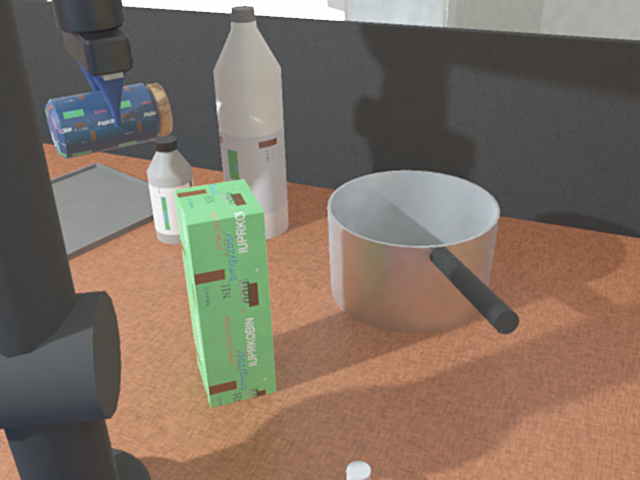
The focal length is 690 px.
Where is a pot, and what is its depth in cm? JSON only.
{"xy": [412, 273], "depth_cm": 74.0}
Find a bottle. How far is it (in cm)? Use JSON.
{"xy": [163, 184], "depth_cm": 92.8}
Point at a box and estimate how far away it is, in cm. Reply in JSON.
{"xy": [228, 289], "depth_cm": 62.5}
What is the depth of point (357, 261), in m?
0.764
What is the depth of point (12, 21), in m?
0.377
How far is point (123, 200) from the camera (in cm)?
109.3
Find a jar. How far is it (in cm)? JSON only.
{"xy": [96, 123], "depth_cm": 76.0}
